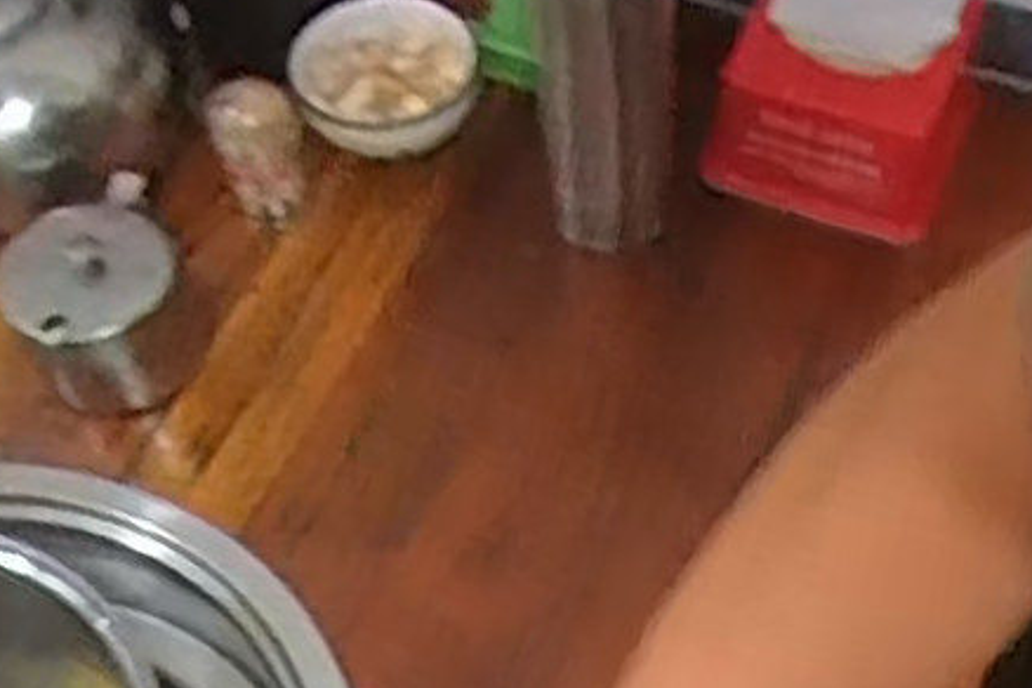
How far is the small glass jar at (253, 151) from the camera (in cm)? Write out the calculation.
Opposite edges: (224, 81), (286, 222)
Actual size ≈ 7.9 cm
Size in the image = √((286 - 224)² + (222 - 81)²) = 154 px
Focal length ≈ 1460 px
Distance from the camera = focal length × actual size / size in the image = 1460 × 7.9 / 154 = 74.9 cm
